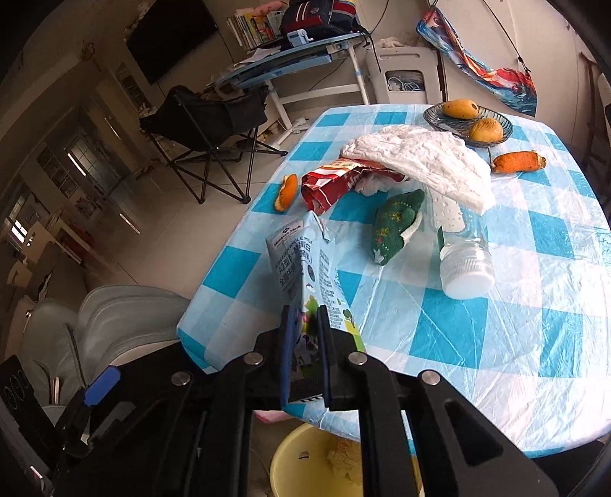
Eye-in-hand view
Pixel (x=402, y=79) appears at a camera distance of 82.8 cm.
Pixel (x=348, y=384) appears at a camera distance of 6.7 cm.
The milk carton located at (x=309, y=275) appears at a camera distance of 12.8 cm.
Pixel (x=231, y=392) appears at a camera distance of 5.8 cm.
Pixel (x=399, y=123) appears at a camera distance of 30.9 cm.
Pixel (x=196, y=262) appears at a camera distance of 99.0 cm.
